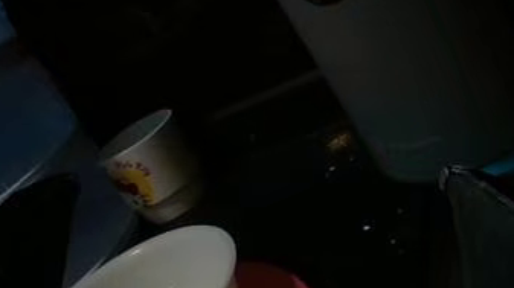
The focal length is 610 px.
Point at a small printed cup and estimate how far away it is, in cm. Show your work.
Pixel: (151, 169)
Edges: (117, 189), (189, 153)
Apparent span = √((189 − 117)² + (189 − 153)²) = 80 px
Actual span ≈ 7.3 cm
Distance from the camera = focal length × actual span / apparent span = 610 × 7.3 / 80 = 55.7 cm
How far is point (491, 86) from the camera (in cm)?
35.5
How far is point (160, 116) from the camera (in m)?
0.585
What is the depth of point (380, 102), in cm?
36.9
